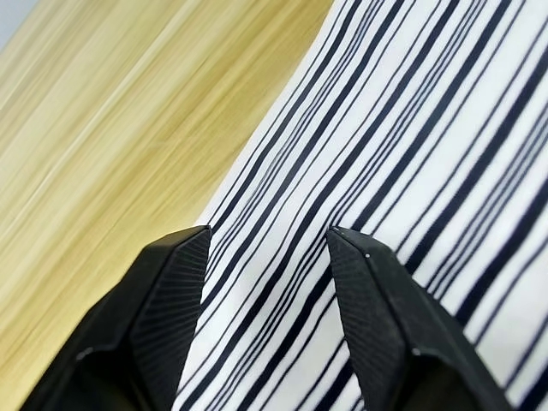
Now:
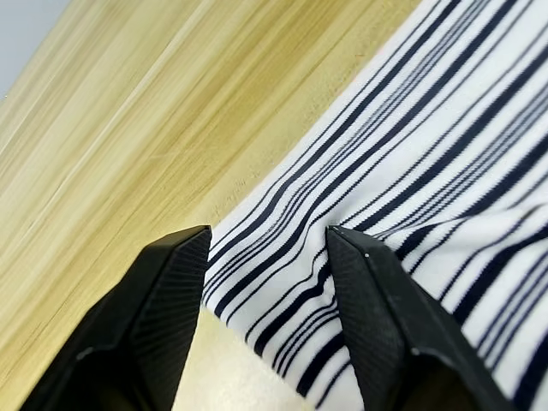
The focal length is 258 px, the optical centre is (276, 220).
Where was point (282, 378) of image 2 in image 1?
moved
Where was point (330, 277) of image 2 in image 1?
on the gripper
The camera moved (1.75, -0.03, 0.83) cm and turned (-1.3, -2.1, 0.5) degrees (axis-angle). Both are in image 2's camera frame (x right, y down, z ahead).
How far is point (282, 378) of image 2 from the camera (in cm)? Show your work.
In image 1: it moved, so can't triangulate
Estimated depth ≈ 9.0 cm
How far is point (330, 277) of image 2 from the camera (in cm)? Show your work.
In image 1: it moves with the camera, so can't triangulate
Estimated depth ≈ 9.3 cm
